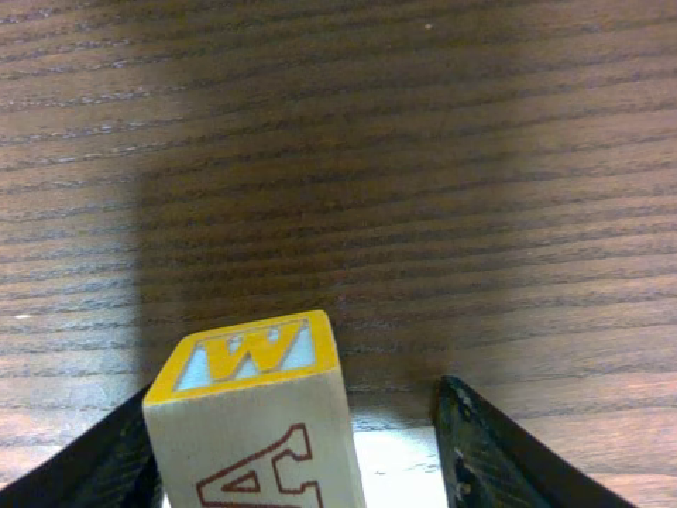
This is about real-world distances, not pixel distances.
Straight-line distance, the point at [203, 343] to the point at [44, 257]? Answer in a sentence. Answer: The point at [203, 343] and the point at [44, 257] are 38 millimeters apart.
Can you estimate how far the point at [52, 223] is from the point at [330, 308]? Answer in a sentence. Answer: Measured in 3D, the distance from the point at [330, 308] to the point at [52, 223] is 58 millimeters.
the point at [203, 343] further than 50 millimeters from cam
Answer yes or no. Answer: yes
Along the viewing direction, how far away is the point at [129, 366]? Answer in a sentence. Answer: The point at [129, 366] has a depth from the camera of 92 millimeters.
I'd like the distance from the camera to the point at [442, 54]. Answer in a sentence. Answer: The range from the camera to the point at [442, 54] is 87 millimeters.
